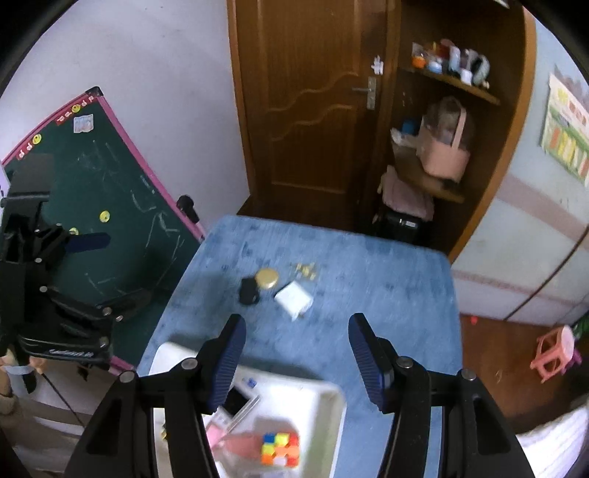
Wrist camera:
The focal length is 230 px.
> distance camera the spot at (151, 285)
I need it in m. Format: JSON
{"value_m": 0.544}
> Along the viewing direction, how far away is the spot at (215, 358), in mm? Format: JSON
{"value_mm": 80}
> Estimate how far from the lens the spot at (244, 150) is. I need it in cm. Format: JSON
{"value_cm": 135.9}
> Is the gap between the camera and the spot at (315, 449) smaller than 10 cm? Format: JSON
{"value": false}
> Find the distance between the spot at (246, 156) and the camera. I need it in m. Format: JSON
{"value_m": 1.394}
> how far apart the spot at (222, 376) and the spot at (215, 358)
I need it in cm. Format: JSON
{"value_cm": 0.8}
